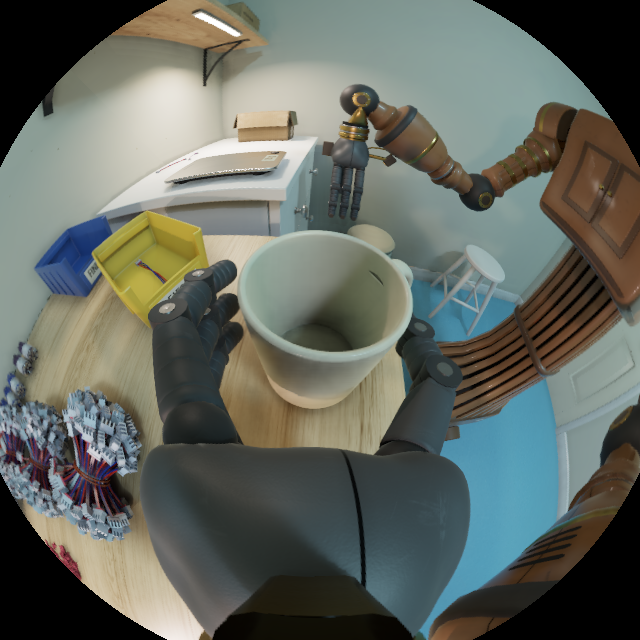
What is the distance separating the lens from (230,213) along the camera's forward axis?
301 mm

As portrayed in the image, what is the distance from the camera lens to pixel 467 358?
2.117ft

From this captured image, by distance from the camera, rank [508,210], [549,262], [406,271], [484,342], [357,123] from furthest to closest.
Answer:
[549,262]
[508,210]
[484,342]
[357,123]
[406,271]

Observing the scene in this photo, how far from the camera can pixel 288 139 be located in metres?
0.569

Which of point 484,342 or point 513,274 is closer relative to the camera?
point 484,342

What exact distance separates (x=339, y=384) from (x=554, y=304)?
69.6cm

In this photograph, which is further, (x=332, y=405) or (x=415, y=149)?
(x=415, y=149)

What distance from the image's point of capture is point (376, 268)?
0.115 metres

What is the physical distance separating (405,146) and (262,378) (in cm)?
43.4

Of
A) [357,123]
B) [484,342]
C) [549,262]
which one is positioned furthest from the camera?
[549,262]

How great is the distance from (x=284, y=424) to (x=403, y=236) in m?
1.268

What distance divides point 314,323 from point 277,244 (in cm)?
9.0

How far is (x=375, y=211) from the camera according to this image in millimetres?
1032

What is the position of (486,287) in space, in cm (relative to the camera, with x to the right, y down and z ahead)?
(136.4, -26.6, 136.5)

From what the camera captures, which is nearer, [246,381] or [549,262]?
[246,381]

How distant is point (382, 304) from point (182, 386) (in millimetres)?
106

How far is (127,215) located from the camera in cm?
27.1

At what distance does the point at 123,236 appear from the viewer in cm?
18.0

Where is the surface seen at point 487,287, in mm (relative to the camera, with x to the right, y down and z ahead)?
(1375, -267, 1363)

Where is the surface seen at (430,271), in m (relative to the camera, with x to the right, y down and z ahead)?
(0.770, -0.338, 1.327)

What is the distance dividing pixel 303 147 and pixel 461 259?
42.51 inches

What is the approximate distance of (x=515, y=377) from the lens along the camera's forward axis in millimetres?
460

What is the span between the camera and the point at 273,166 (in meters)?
0.276
